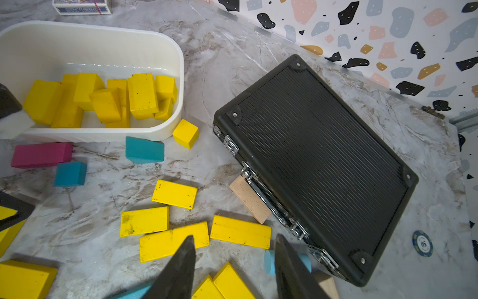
**Question:** Length of the yellow building block at pixel <233, 231> (longest side)? Report lengths in cm.
**Answer:** 9.0 centimetres

**Question:** Depth estimate for the yellow building block at pixel <233, 231>, please. Report lengths in cm.
**Answer:** 24.9 centimetres

**Question:** From the camera, how far is the white tub? Report lengths in cm.
**Answer:** 26.1 centimetres

